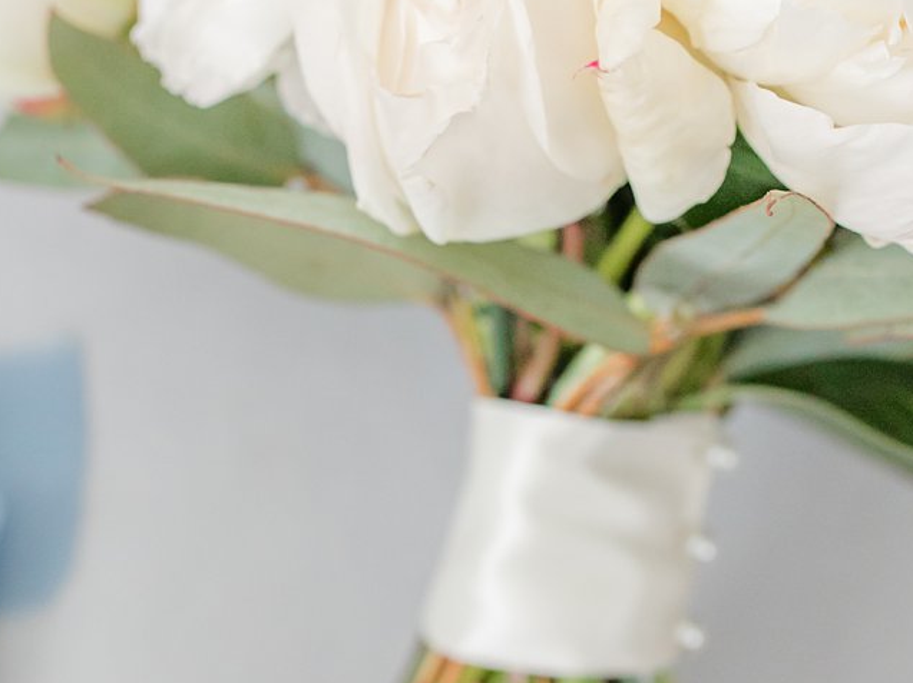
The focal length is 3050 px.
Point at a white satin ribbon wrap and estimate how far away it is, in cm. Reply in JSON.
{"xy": [572, 541], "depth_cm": 43.6}
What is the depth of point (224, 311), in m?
0.53
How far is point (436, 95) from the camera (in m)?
0.32
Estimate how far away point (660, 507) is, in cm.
44.0
